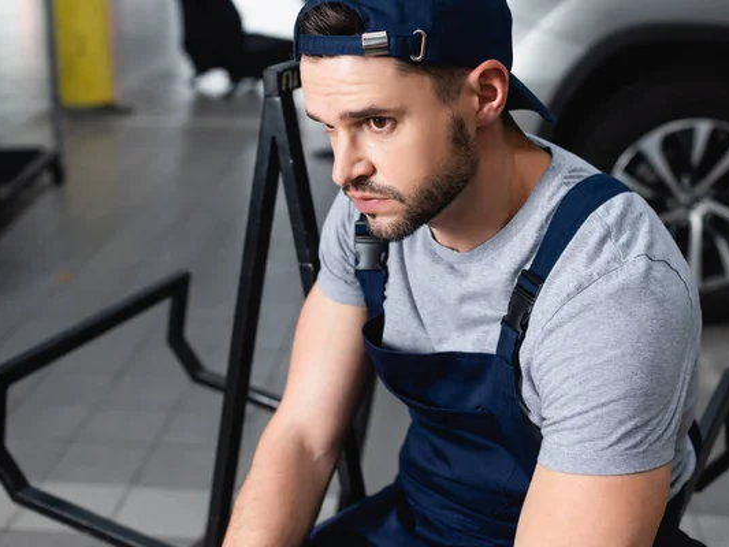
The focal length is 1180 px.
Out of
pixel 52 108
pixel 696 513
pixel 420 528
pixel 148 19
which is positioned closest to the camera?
pixel 420 528

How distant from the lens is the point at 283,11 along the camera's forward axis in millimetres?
11294

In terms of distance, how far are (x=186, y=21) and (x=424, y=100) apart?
6.09m

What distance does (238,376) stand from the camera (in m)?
2.08

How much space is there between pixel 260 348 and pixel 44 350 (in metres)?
2.05

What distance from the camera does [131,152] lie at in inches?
270

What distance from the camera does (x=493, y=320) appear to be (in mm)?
1646

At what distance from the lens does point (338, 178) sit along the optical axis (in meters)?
1.55

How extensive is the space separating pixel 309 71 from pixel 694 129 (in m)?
2.74

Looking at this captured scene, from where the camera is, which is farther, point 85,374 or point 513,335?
point 85,374

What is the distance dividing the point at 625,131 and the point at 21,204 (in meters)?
3.03

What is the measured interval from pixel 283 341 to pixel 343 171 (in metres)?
2.70

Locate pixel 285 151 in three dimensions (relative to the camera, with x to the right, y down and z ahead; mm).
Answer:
(-130, -200, 1936)

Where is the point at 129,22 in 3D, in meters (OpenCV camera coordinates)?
(-2.28, -2.44, 11.50)

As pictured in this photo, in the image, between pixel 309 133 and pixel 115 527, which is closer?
pixel 115 527

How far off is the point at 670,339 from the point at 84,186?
518cm

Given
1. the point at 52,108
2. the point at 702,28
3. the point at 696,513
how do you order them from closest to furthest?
the point at 696,513
the point at 702,28
the point at 52,108

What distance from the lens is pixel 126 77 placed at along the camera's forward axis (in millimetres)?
9004

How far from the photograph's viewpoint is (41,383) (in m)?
3.92

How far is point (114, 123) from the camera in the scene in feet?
25.0

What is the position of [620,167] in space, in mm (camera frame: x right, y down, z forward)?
(880, -365, 4050)

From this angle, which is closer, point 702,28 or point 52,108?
point 702,28

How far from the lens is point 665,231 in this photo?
1556 mm
